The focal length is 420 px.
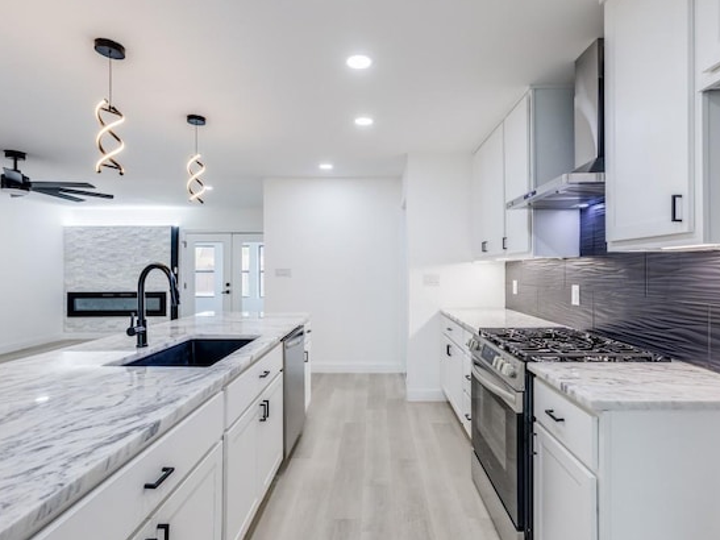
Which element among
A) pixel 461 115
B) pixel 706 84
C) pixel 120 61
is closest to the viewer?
pixel 706 84

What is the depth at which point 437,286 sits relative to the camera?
4.39 meters

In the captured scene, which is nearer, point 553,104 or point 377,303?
point 553,104

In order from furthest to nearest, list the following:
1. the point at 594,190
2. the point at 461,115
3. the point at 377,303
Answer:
the point at 377,303, the point at 461,115, the point at 594,190

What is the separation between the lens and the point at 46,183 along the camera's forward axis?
4.48 meters

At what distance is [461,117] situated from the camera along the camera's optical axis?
3.34m

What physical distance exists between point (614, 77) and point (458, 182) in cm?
268

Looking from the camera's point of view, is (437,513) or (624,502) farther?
(437,513)

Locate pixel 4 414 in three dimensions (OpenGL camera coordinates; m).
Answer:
(-0.98, -0.40, -1.21)

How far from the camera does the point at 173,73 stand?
2627mm

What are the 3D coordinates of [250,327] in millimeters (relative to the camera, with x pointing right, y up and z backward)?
(-751, -395, -2951)

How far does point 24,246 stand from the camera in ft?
24.5

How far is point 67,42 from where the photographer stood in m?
2.30

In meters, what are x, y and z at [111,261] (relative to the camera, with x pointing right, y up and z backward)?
(-4.86, 0.17, -8.46)

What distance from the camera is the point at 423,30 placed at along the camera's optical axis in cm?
212

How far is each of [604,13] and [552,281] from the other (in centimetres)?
182

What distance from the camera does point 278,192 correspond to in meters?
5.57

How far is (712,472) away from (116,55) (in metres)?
3.19

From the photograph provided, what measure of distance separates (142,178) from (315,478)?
187 inches

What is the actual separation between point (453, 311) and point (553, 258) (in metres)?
1.25

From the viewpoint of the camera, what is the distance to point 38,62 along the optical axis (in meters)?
2.54

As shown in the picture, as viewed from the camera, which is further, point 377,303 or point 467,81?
point 377,303

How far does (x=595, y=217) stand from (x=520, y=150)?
2.34 feet
